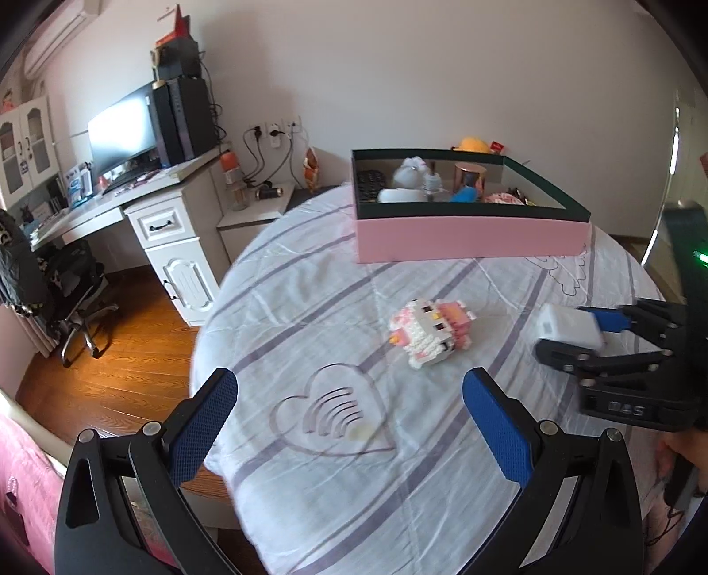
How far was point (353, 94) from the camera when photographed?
1.033m

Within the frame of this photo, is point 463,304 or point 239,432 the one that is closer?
point 239,432

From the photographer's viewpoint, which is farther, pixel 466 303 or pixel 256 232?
pixel 256 232

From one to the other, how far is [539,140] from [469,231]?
5.215 feet

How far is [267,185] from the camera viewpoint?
3.968 ft

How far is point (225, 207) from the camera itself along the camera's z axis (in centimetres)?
109.8

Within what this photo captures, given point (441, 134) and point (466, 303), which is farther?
point (441, 134)

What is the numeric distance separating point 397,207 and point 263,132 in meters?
1.220

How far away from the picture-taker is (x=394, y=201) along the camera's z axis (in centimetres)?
24.4

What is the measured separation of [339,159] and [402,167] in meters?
1.045

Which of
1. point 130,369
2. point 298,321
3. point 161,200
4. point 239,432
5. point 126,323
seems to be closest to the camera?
point 239,432

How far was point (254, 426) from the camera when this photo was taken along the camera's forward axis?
0.463 ft

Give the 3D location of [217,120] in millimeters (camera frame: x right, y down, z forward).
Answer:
(-645, -852, 1046)

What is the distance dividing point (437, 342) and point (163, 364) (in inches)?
51.41

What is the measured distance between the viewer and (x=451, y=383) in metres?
0.153

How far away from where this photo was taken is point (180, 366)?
1028 mm

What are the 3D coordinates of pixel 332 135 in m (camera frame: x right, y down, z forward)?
(-0.070, -0.755, 1.168)

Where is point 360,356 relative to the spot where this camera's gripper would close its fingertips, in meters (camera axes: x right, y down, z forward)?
(0.009, 0.008, 0.044)

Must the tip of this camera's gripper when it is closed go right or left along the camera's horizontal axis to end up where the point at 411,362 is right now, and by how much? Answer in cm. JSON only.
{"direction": "right", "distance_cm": 4.1}

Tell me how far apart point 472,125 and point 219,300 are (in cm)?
146.1

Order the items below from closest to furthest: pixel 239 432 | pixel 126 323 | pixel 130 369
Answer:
pixel 239 432, pixel 130 369, pixel 126 323

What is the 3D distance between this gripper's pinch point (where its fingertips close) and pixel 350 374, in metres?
0.039

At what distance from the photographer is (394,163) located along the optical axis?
0.409 meters

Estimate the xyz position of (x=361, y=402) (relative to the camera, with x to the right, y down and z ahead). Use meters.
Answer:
(0.008, 0.064, 0.149)

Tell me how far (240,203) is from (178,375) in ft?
2.653

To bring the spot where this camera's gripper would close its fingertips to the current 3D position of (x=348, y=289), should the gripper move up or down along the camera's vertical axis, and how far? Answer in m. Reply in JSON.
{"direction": "up", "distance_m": 0.036}

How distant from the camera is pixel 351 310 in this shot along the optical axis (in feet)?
0.683
